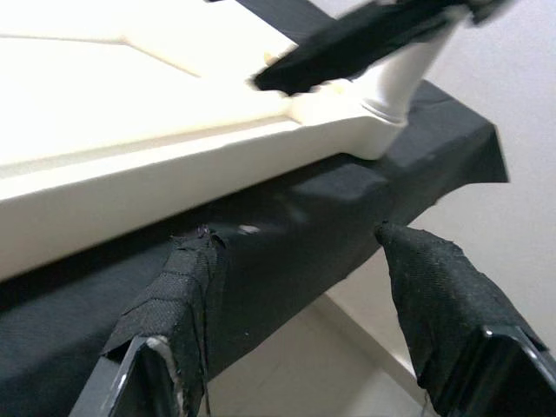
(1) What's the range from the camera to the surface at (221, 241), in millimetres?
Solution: 100 mm.
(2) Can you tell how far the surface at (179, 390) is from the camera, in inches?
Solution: Close to 2.6 in.
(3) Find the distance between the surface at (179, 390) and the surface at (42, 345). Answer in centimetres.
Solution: About 7.4 cm, straight-line.
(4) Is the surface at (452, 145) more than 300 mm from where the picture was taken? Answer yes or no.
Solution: Yes.
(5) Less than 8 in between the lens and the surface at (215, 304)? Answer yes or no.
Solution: Yes.
